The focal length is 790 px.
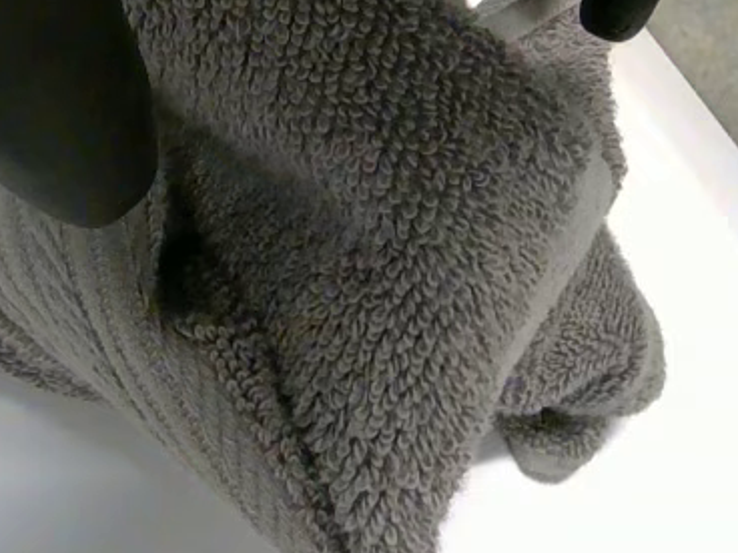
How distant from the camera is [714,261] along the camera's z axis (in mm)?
524

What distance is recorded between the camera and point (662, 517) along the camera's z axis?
37.1cm

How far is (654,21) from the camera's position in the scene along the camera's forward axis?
763 millimetres

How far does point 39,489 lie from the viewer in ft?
0.756

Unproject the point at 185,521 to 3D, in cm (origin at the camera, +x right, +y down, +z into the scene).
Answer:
(-5.7, 7.6, 24.7)

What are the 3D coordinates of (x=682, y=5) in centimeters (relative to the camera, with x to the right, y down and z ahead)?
(29.4, -25.5, 74.4)

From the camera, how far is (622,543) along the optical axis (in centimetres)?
35.0

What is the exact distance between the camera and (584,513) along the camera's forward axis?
347 millimetres

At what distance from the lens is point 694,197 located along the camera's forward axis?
22.26 inches

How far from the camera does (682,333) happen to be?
0.458m

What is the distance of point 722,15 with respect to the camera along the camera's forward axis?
2.363ft
